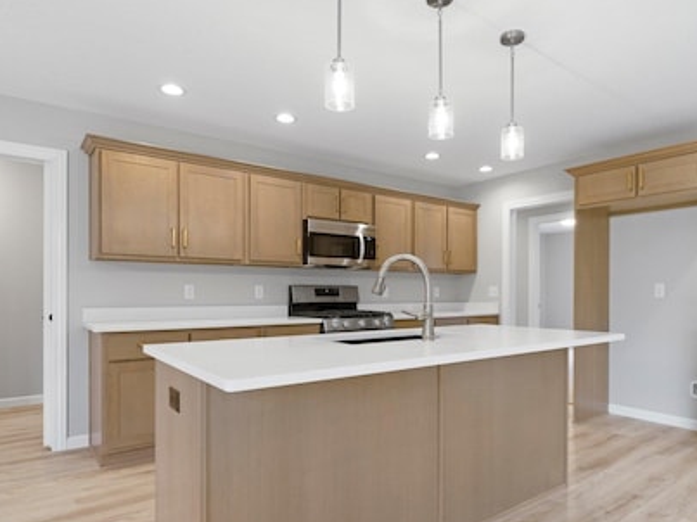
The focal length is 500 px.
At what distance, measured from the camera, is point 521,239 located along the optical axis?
5.45 metres

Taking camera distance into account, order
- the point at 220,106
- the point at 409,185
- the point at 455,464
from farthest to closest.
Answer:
the point at 409,185 → the point at 220,106 → the point at 455,464

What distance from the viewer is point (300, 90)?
3.33 meters

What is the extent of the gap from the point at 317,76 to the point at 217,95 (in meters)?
0.75

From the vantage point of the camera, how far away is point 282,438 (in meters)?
1.60

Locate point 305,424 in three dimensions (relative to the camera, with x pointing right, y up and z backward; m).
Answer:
(-0.14, -0.56, -1.65)

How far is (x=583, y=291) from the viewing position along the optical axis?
414 centimetres

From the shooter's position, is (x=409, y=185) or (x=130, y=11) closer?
(x=130, y=11)

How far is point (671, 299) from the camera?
389 cm

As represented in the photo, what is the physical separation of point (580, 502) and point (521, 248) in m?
3.39

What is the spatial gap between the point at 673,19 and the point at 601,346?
9.20 feet

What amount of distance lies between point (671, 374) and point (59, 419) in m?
4.66

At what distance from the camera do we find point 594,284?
421 centimetres

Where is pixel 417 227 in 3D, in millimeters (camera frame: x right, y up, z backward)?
(720, 329, -5087)

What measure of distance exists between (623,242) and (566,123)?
1266 millimetres

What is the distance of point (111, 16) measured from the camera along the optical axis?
2499 millimetres

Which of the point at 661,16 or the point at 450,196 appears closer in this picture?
the point at 661,16

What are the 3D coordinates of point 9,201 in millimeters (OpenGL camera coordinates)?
(-3276, 555, -5041)

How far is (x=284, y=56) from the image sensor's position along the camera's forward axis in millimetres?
2868

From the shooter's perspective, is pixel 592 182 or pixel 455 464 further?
pixel 592 182

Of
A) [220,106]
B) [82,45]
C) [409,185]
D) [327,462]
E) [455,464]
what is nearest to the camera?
[327,462]

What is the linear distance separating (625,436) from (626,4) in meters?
2.92

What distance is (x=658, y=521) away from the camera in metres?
2.21
